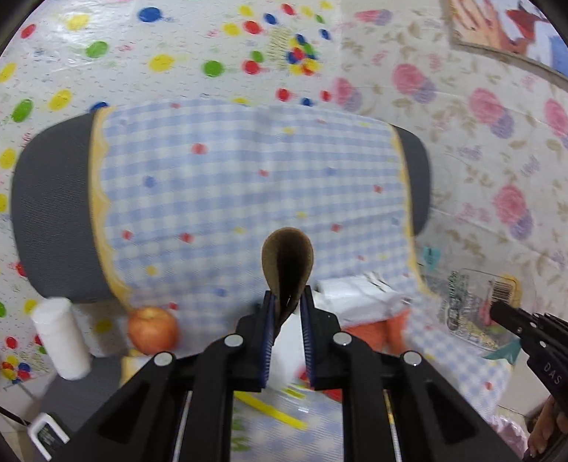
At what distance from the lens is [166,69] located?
0.33 metres

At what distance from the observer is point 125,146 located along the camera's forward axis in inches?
9.14

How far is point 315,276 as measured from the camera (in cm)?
39.7

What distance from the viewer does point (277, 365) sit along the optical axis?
21.6 cm

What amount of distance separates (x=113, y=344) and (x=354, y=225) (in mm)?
627

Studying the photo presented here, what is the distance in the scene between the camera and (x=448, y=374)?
0.21 meters

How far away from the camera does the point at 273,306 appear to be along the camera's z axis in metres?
0.10

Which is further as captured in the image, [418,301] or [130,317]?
[418,301]

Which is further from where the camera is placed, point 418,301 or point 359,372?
point 418,301

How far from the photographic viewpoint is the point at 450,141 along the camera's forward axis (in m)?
0.48

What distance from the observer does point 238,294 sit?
1.074ft

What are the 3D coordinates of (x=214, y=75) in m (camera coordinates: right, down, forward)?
(-0.155, -0.348, 0.406)

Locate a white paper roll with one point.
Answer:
[61,336]

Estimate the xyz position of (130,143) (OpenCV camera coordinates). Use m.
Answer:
(-0.200, -0.118, 0.235)

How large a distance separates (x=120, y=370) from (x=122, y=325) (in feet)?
0.85

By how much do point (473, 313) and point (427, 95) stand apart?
58.7 cm

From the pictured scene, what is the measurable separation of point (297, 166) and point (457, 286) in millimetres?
455

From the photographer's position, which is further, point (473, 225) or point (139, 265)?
point (473, 225)
